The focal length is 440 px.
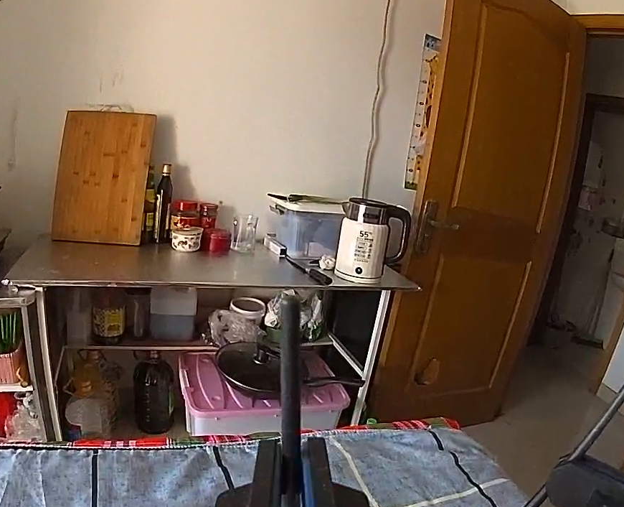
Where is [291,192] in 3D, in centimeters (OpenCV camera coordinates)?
(-7.4, -23.1, 164.4)

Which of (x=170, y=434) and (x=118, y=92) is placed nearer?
(x=118, y=92)

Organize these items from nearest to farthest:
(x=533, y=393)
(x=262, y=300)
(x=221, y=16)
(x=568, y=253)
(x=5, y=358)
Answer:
(x=5, y=358) < (x=221, y=16) < (x=262, y=300) < (x=533, y=393) < (x=568, y=253)

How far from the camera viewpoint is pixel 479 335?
174.4 cm

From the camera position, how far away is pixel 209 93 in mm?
1445

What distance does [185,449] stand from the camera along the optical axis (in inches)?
20.02

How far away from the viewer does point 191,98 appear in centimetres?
142.8

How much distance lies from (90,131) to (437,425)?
4.324 feet

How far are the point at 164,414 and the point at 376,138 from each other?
1.345 m

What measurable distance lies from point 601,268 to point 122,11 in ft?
13.297

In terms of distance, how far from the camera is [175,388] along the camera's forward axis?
150.2cm

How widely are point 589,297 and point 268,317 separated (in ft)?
10.879

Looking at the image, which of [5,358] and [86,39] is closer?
[5,358]

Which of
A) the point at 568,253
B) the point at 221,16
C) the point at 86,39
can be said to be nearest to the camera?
the point at 86,39

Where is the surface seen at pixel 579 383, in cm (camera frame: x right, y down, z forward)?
(194.1, 82.8, 264.7)

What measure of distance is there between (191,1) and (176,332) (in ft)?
3.872

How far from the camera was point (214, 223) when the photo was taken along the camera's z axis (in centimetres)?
153.6

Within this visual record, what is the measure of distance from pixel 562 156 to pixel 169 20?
1611 millimetres

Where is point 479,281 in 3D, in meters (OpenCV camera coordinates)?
(0.659, 0.093, 1.654)

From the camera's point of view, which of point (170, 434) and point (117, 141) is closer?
point (117, 141)

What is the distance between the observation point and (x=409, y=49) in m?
1.674

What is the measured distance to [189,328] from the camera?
1.467 meters

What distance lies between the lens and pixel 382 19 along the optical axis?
62.74 inches
